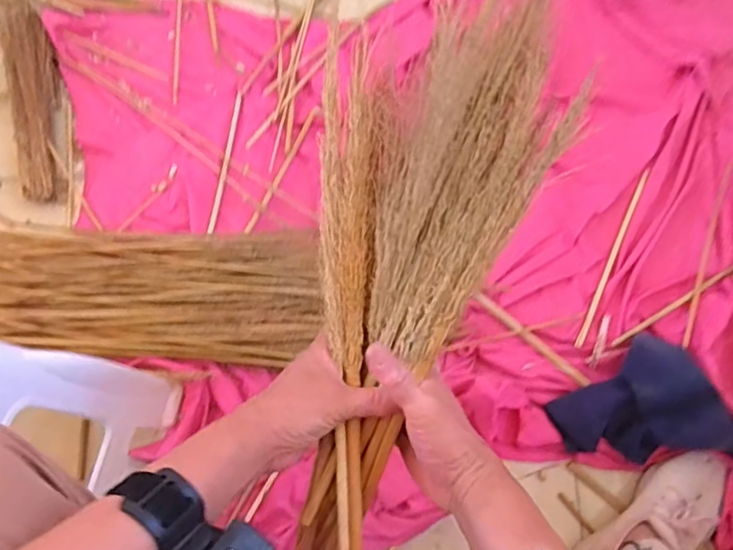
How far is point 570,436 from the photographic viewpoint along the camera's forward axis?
69.6 cm

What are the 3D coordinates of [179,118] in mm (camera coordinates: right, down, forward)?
(-275, -227, 926)

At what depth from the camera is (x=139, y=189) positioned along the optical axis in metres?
0.88

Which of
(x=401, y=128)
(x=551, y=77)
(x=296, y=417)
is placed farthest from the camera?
(x=551, y=77)

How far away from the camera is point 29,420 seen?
83.4 centimetres

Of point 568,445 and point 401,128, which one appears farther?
point 568,445

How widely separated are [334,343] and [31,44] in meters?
0.80

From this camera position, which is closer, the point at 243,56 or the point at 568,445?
the point at 568,445

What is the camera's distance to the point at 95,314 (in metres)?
0.77

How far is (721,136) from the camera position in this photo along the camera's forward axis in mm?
846

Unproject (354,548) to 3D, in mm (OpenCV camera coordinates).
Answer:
(-9, 195, 408)

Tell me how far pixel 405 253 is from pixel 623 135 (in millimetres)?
593

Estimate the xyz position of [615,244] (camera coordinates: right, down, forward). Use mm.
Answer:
(342, -40, 815)

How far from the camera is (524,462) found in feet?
2.32

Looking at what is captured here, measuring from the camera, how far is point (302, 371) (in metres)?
0.42

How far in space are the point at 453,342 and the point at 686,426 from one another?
0.29 metres

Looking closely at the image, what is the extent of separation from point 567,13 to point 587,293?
0.46m

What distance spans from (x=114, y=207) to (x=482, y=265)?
0.64 meters

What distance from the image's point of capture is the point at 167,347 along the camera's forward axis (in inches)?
30.02

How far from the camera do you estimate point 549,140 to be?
1.319 feet

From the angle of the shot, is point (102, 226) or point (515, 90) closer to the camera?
point (515, 90)

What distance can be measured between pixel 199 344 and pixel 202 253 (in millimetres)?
128

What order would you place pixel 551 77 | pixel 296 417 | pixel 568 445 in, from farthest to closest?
1. pixel 551 77
2. pixel 568 445
3. pixel 296 417
